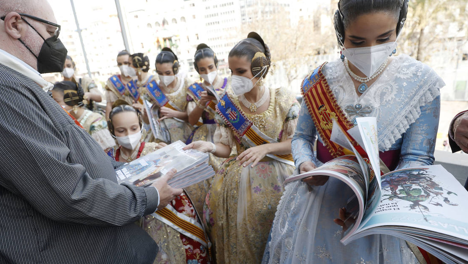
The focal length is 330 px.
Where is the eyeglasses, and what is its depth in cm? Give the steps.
Location: (41, 21)
Edges: (1, 17), (59, 29)
Apparent span = √((59 − 1)² + (29 − 17)²) = 59 px
True span ≈ 14.9 cm
Distance from the camera = focal length × true span / apparent span = 330 × 14.9 / 59 = 83.3 cm
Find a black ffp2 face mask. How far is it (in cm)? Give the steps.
Location: (49, 54)
Edges: (22, 18), (60, 71)
Apparent span = √((60 − 22)² + (71 − 18)²) = 65 px
True span ≈ 16.2 cm
Distance from the camera = focal length × true span / apparent span = 330 × 16.2 / 65 = 82.2 cm
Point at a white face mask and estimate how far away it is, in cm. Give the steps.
Location: (369, 56)
Edges: (348, 61), (396, 47)
Apparent span = √((396 − 348)² + (61 − 47)²) = 50 px
True span ≈ 11.1 cm
Distance from the camera = focal length × true span / apparent span = 330 × 11.1 / 50 = 73.3 cm
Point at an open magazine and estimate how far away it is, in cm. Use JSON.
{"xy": [414, 207], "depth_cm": 55.8}
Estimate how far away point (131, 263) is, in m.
0.837
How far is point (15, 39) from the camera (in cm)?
75.4
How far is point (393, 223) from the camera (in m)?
0.518
